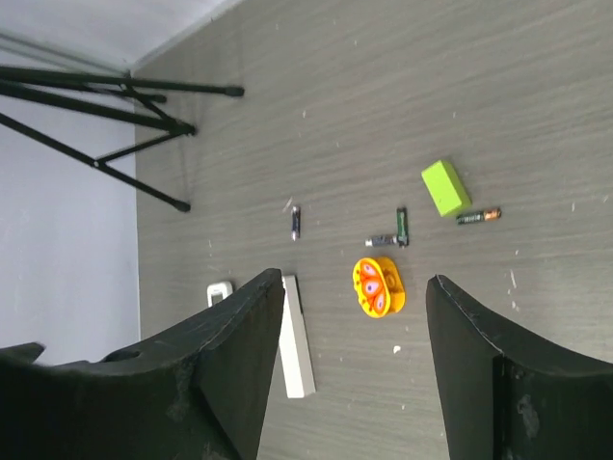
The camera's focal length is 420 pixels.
### Judging by the image, how wide do you think the orange-yellow toy is in mm? Just the number.
51

### How much does the lime-green block measure along its longest side in mm? Just the number.
54

### Give me the range from the camera to the battery at (489, 214). (in mm) Just the number.
403

### depth of the lime-green block
(in mm) Just the number.
413

### What's the actual width across the lime-green block in mm? Just the number.
30

### How far does the lime-green block at (440, 179) sit from the orange-yellow toy at (376, 277) in mm? Just the number.
122

